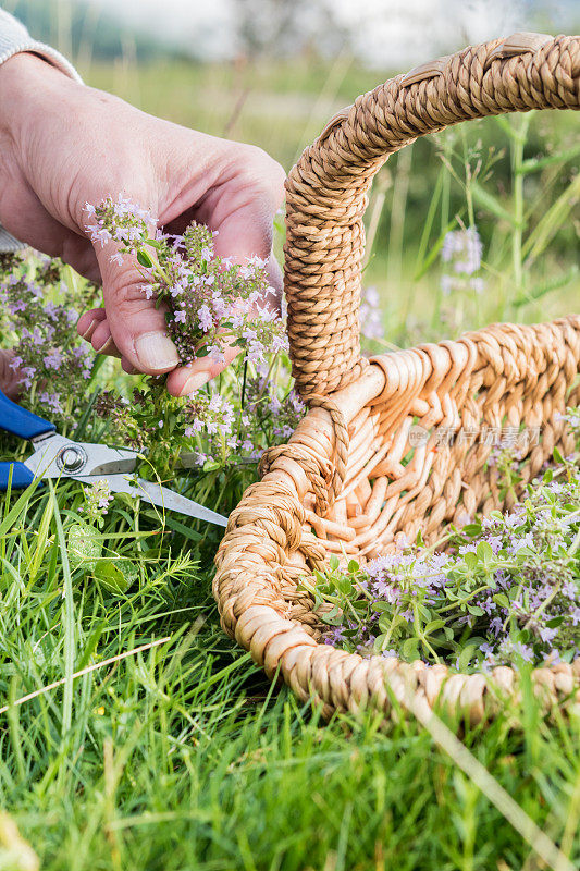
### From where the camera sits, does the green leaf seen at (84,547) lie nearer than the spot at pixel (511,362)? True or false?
true

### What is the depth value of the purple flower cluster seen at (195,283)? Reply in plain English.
Measured from the camera, the purple flower cluster seen at (195,283) is 423 mm away.

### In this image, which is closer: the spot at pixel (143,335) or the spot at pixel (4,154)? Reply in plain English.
Of the spot at pixel (143,335) and the spot at pixel (4,154), the lower depth value goes to the spot at pixel (143,335).

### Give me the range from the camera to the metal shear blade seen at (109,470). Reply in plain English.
From where the picture was taken, the metal shear blade seen at (109,470) is about 483 mm away.

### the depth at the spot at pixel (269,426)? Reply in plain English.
The z-distance from the camera to the spot at pixel (269,426) is 519 mm.

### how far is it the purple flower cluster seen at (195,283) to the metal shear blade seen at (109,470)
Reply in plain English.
The straight-line distance between the purple flower cluster seen at (195,283) and the metal shear blade seen at (109,470) is 98 mm.

